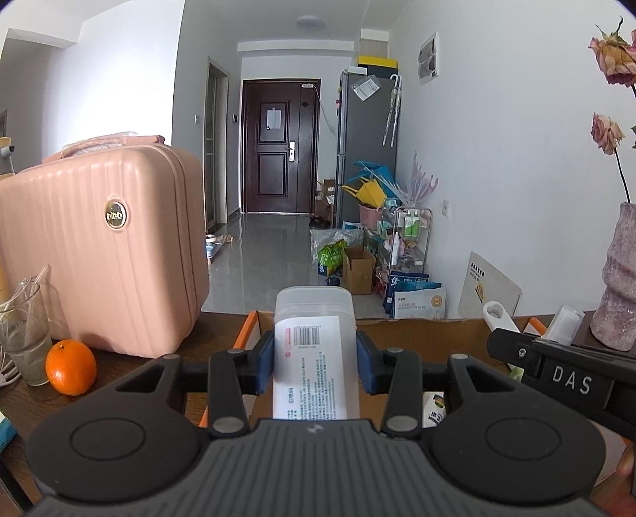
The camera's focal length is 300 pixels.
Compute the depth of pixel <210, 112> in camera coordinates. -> ~3.03 meters
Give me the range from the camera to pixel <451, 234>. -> ~1.50 meters
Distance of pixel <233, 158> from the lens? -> ~3.86 meters
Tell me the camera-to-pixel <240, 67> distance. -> ~3.61 meters
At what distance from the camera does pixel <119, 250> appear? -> ~0.23 meters
